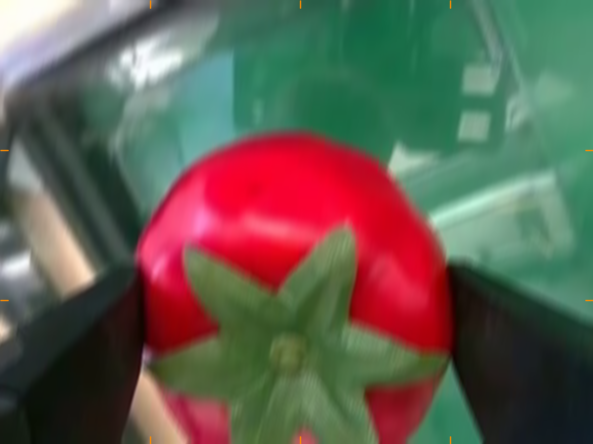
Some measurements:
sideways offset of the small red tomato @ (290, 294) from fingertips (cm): left: 0.4
